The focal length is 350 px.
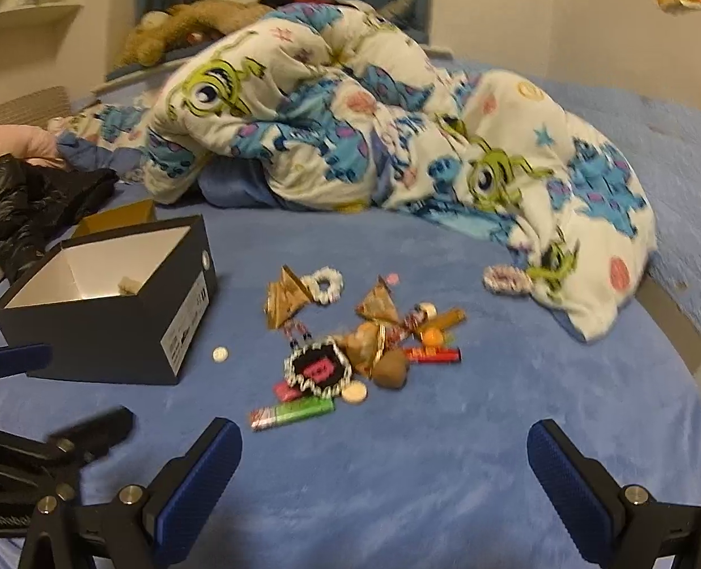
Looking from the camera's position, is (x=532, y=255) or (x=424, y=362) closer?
(x=424, y=362)

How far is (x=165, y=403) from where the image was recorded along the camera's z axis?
0.322 metres

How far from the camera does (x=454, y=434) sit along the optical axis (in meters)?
0.284

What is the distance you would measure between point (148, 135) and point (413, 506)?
91.0cm

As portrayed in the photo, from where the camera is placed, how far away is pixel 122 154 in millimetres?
1107

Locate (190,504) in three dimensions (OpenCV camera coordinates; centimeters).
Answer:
(-4.1, 5.3, 6.7)

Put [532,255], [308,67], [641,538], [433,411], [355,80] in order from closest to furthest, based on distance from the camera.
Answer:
[641,538] → [433,411] → [532,255] → [308,67] → [355,80]

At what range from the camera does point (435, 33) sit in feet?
3.290

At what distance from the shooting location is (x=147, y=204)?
0.709 m

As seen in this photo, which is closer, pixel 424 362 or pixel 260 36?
pixel 424 362

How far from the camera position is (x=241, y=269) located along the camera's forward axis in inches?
21.77

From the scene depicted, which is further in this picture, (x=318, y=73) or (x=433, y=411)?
(x=318, y=73)

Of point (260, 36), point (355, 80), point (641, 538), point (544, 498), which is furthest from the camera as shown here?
point (355, 80)

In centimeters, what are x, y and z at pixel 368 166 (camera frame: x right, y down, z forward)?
(3.5, -25.2, 70.9)

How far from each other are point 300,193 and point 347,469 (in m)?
0.591

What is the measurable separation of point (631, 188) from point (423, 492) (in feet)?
2.258

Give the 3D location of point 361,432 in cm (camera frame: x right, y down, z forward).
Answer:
(0.9, 13.3, 29.2)

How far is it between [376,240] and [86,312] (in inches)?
18.81

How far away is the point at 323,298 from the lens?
1.487ft

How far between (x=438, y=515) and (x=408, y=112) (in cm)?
81.2

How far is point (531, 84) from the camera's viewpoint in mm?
616

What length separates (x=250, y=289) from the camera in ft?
1.650

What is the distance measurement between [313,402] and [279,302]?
0.493ft
